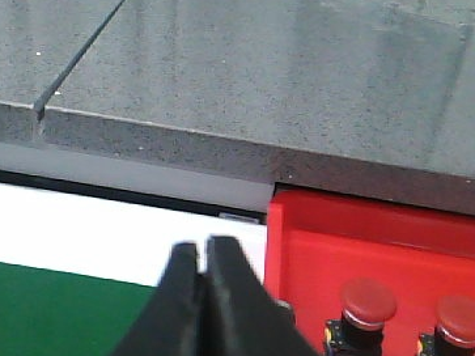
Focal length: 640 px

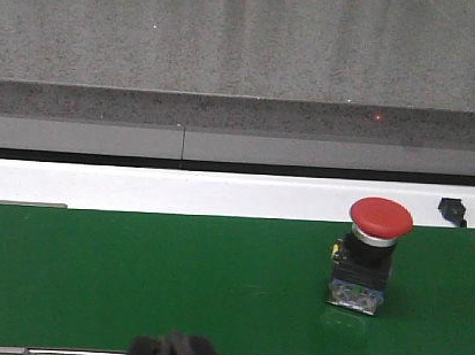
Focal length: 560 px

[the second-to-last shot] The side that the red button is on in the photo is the right.
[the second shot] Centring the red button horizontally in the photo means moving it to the left.
